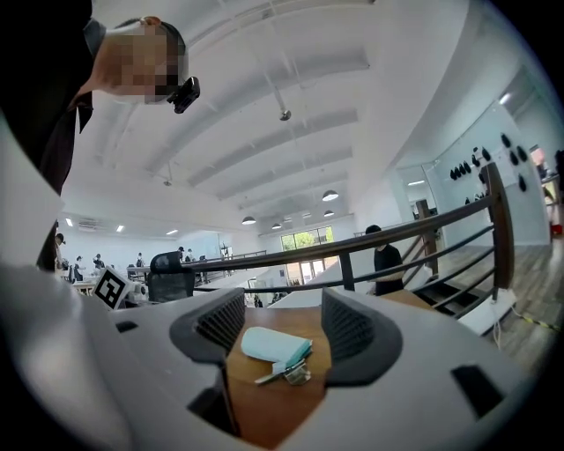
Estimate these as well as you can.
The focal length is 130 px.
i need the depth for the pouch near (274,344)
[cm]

29.9 cm.

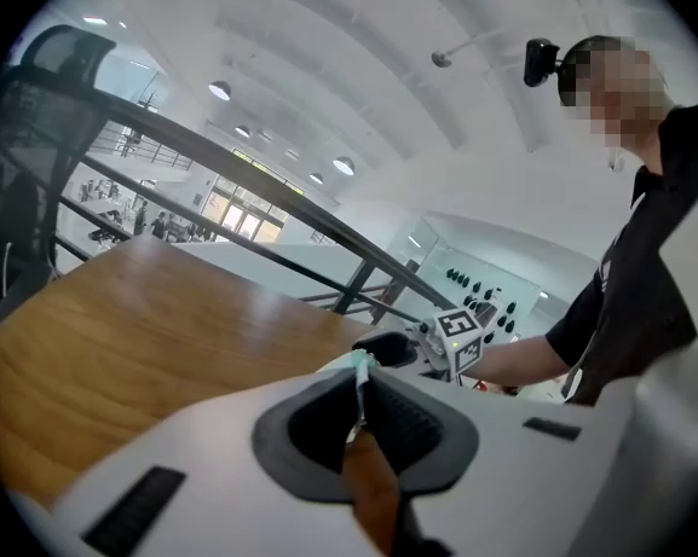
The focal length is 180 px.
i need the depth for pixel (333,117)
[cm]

377.4 cm.

